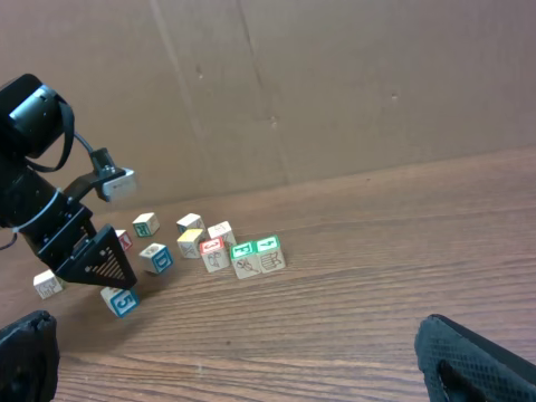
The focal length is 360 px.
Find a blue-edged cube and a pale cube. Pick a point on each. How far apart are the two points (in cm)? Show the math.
Blue-edged cube: at (155, 255), depth: about 50.3 cm
Pale cube: at (212, 249), depth: about 46.5 cm
Gap across the image: about 8.4 cm
Depth gap = 50.3 - 46.5 = 3.8 cm
Total distance = sqrt(gap across the image^2 + depth gap^2) = sqrt(8.4^2 + 3.8^2) = 9.2 cm
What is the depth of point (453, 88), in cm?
51.0
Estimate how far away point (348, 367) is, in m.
0.290
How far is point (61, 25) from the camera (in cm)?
64.6
